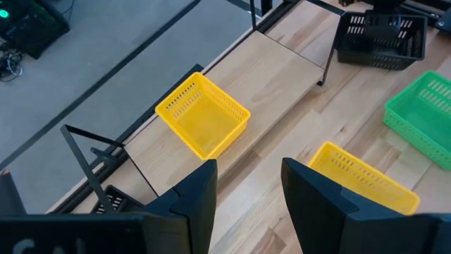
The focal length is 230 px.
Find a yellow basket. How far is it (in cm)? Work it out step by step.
Position in the image: (202, 113)
Opposite edges: (177, 87), (232, 142)
Span in pixels = √((232 − 177)² + (142 − 87)²) = 78 px
Real span ≈ 15.4 cm
Distance from the camera = focal length × real span ÷ span in pixels = 230 × 15.4 ÷ 78 = 45.4 cm
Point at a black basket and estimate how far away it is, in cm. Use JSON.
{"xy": [393, 46], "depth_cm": 50.2}
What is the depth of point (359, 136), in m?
0.44
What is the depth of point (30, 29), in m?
2.16
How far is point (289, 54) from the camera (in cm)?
49.7
